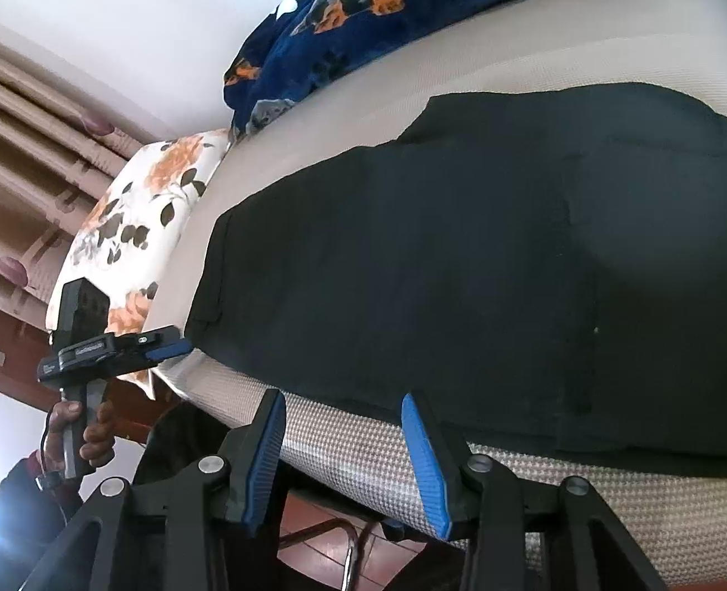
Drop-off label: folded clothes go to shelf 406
Work out how far the surface at (472, 383) is from the camera's viewpoint. [m]

about 0.143 meters

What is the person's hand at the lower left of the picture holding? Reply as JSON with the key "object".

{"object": "black hand-held gripper"}

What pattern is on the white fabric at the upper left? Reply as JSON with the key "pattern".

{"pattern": "orange flowers with dark leaves"}

Now find how far the surface at (324, 467) is from the surface at (212, 37). [m]

about 0.849 meters

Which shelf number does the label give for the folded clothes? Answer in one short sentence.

The label says the folded clothes go to shelf 406.

Can you measure the surface at (160, 369) to the surface at (472, 383) in m?

about 0.418 meters

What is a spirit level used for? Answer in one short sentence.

A spirit level is used to check whether a surface is perfectly horizontal or vertical.

Determine the distance from the pants seen at (454, 279) to the surface at (484, 441). [m]

about 0.080 meters

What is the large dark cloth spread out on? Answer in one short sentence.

It is spread out on a beige padded surface that looks like a mattress.

